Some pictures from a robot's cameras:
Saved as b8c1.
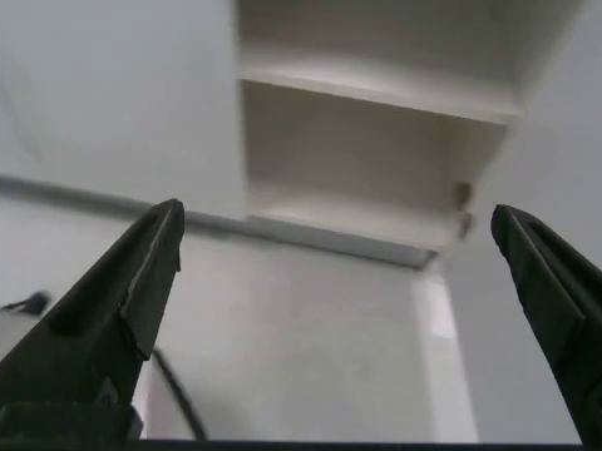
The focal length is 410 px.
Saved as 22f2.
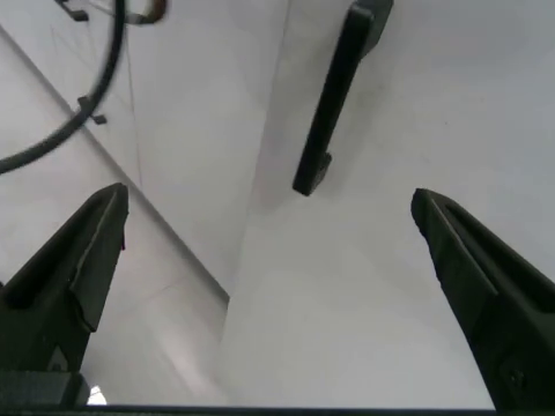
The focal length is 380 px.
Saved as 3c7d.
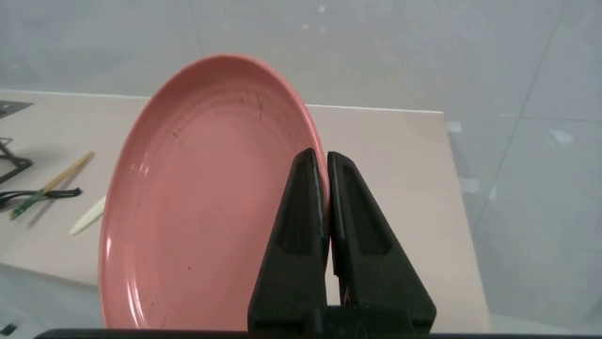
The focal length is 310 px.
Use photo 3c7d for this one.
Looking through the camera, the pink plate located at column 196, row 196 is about 188 millimetres away.
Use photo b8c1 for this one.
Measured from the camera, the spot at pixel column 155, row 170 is 749 millimetres away.
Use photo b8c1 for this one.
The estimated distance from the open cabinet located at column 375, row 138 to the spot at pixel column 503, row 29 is 334 millimetres.
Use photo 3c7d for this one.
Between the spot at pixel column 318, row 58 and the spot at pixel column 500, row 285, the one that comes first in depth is the spot at pixel column 318, row 58.
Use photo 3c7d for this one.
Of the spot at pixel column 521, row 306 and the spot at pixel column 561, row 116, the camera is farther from the spot at pixel column 521, row 306.
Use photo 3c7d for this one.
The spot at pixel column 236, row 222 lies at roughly 167 millimetres from the camera.
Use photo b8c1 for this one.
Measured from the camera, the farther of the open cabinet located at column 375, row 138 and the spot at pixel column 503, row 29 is the open cabinet located at column 375, row 138.
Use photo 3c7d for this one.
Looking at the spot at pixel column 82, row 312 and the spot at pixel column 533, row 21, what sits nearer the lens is the spot at pixel column 82, row 312.
